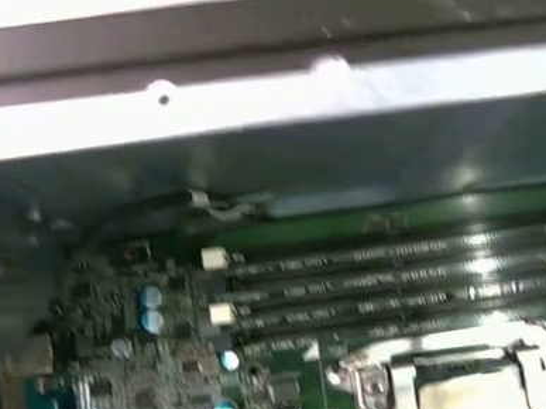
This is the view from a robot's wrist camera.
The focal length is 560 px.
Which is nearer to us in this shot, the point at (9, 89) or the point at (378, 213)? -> That would be the point at (9, 89).
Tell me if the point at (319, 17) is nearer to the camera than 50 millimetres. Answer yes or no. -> No.
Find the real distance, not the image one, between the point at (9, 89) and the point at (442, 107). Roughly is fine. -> Close to 61 millimetres.
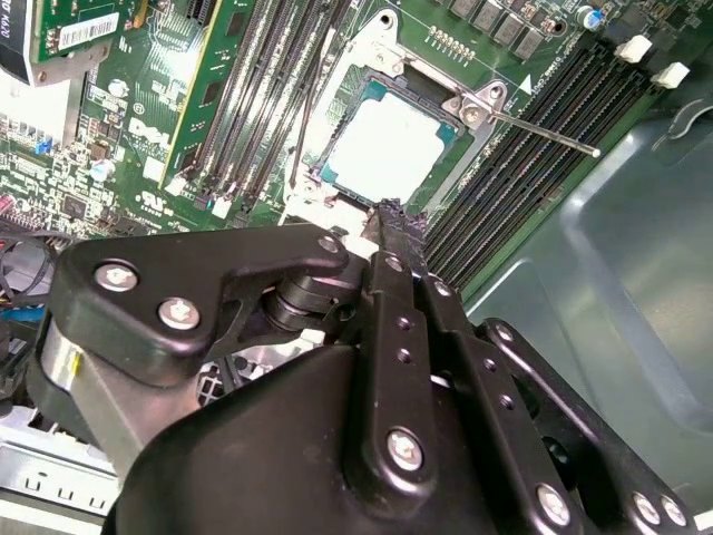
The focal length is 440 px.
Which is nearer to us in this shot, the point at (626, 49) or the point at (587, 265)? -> That would be the point at (626, 49).
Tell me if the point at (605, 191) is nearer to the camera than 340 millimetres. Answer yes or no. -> Yes.
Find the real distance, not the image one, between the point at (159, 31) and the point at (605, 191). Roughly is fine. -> Close to 210 millimetres.
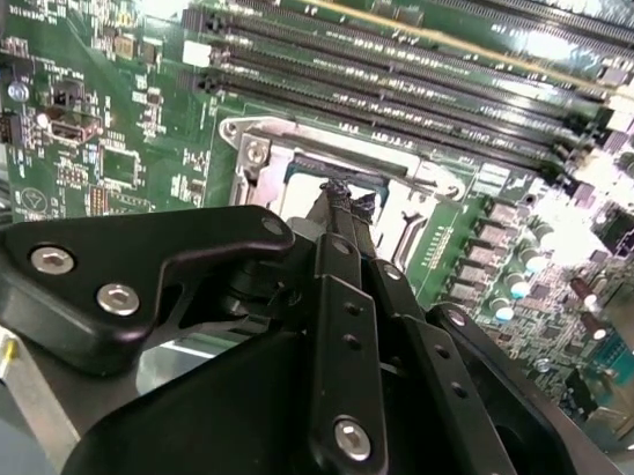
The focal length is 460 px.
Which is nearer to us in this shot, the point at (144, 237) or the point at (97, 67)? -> That would be the point at (144, 237).
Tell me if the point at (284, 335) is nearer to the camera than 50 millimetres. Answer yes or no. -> No.
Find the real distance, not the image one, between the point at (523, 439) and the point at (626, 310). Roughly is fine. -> Close to 146 millimetres.
